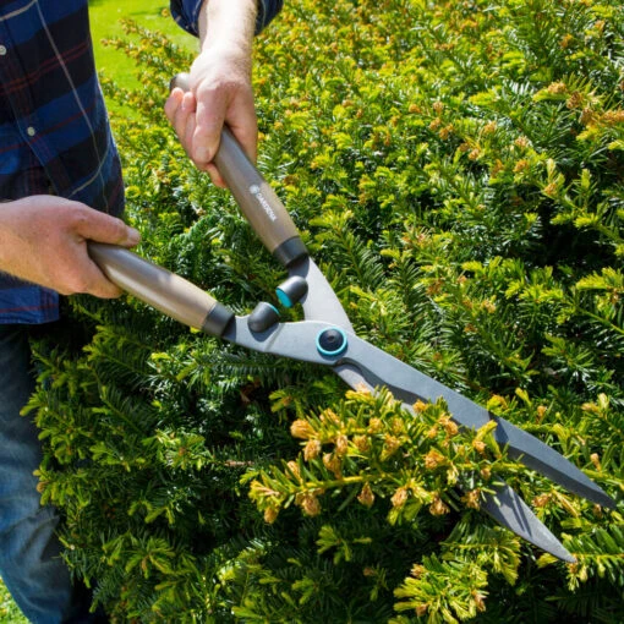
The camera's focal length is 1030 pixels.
Is the metal handle shaft at (255, 196) small enough across to fit a 20 millimeters opening? Reply YES or NO.
=> NO
How much length does the hedge shears have?
=> ~538 millimeters
The shear blade at (472, 417) from the hedge shears at (334, 340), distance?
=> ~144 millimeters
Estimate the actual length of the metal handle shaft at (255, 196).
=> ~214 millimeters
Length of the shear blade at (472, 417)?
=> ~254 millimeters
Estimate depth: the hedge shears.
=> ~915 millimeters
What depth would a depth sensor at the camera report for the shear blade at (472, 417)?
=> ~849 millimeters
